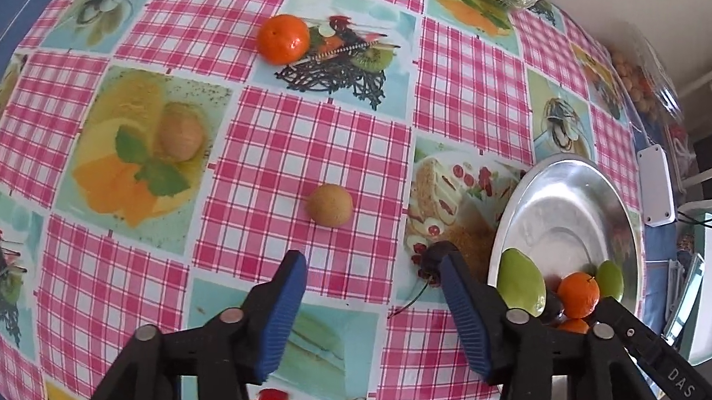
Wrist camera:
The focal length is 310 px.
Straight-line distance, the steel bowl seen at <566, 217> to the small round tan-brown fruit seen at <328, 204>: 0.225 metres.
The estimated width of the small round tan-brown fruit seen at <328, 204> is 0.027 metres.
